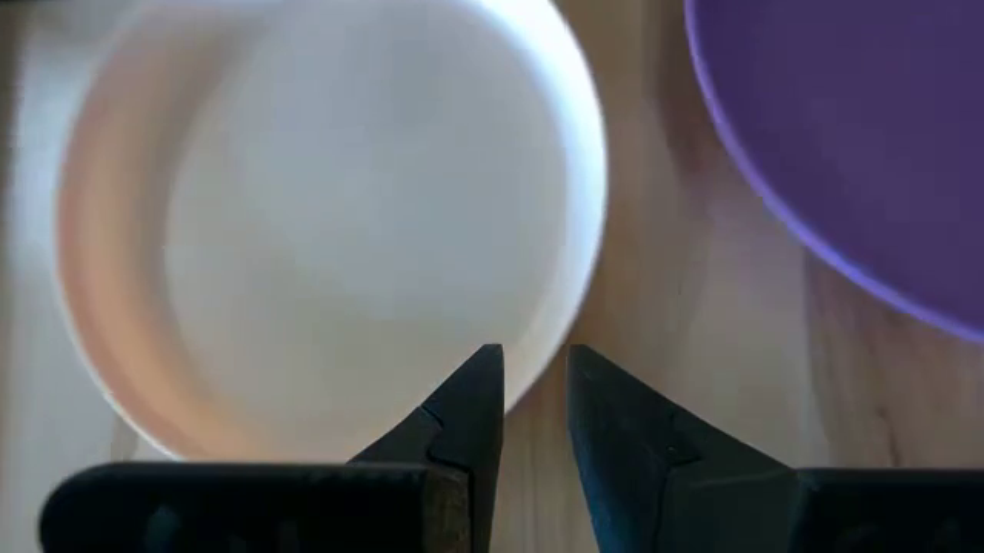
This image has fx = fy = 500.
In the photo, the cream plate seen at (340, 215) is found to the left of the gripper.
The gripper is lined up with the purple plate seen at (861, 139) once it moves 4 inches right and 2 inches up.
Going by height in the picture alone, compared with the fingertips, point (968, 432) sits lower.
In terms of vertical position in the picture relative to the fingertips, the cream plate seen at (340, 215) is further up.
